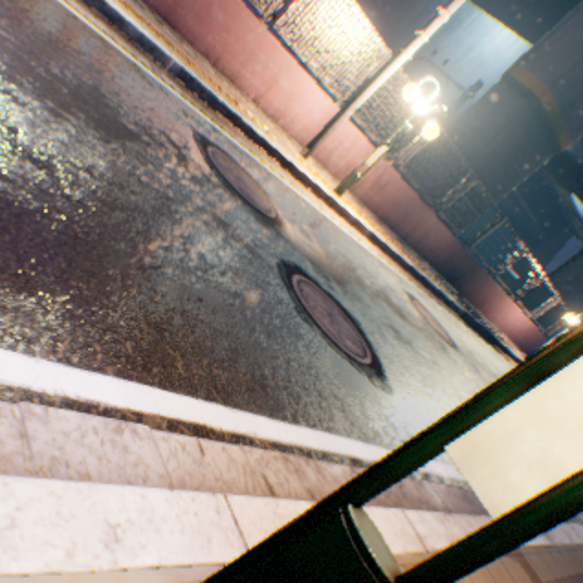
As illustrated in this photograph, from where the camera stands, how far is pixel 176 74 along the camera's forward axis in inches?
299

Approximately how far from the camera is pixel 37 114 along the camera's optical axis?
3.34m

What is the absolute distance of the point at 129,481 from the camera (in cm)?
175

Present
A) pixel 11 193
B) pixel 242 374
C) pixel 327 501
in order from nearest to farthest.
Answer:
pixel 327 501
pixel 11 193
pixel 242 374

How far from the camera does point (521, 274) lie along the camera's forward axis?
2485 inches

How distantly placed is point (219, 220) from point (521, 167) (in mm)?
16522

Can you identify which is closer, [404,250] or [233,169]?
[233,169]

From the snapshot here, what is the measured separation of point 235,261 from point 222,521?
284 cm

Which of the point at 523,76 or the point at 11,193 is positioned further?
the point at 523,76

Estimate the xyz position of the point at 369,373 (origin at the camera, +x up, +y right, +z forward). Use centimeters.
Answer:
(-72, 63, 509)

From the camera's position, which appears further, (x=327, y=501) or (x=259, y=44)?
(x=259, y=44)

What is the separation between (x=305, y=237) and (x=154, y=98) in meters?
2.33

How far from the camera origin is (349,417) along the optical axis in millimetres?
3886

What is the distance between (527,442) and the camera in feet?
3.25

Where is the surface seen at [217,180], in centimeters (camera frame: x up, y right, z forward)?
(104, -75, 571)

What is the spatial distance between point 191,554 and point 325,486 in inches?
58.1

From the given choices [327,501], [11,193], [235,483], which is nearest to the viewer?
[327,501]

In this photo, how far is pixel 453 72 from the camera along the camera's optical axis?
28.9m

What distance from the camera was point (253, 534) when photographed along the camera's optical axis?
1.73 metres

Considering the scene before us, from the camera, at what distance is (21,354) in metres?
1.79

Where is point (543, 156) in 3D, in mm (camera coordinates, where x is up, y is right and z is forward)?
(3888, 7334, 19384)

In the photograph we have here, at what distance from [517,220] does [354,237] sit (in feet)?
215

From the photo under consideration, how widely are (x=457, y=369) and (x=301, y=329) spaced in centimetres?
555
